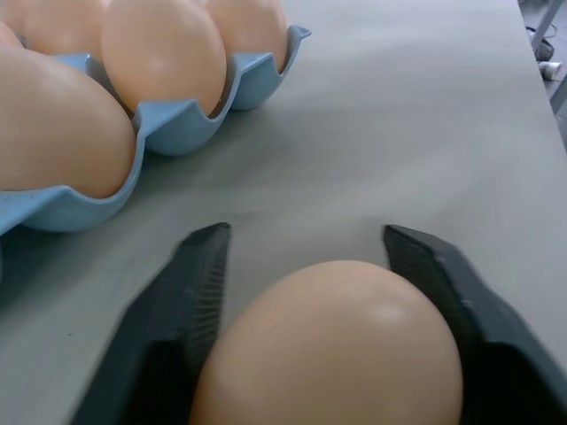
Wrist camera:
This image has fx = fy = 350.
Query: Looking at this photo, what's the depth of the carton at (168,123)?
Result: Estimated at 4.5 inches.
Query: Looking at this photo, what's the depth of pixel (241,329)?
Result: Estimated at 2.6 inches.
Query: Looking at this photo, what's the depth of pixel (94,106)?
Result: Estimated at 3.7 inches.
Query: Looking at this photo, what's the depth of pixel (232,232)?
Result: Estimated at 4.4 inches.
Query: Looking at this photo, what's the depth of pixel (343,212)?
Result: Estimated at 4.7 inches.
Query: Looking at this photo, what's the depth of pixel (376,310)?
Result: Estimated at 2.5 inches.
